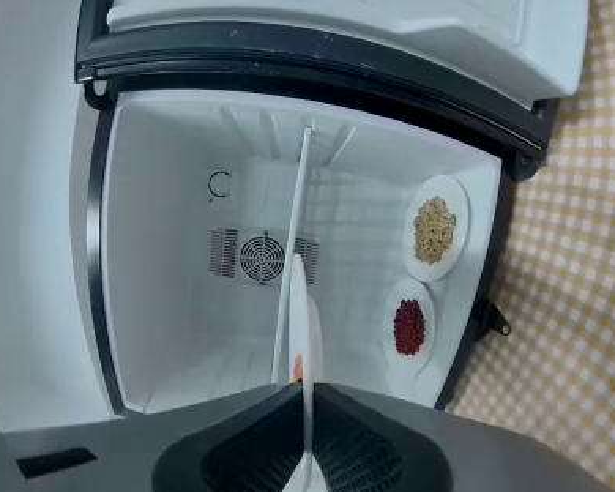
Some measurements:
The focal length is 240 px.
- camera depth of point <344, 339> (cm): 45.2
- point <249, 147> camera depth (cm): 33.2
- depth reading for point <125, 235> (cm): 23.1
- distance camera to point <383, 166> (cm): 32.9
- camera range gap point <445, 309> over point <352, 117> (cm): 6.5
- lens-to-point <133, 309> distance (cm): 25.0
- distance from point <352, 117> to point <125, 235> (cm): 26.6
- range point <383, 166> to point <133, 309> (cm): 38.4
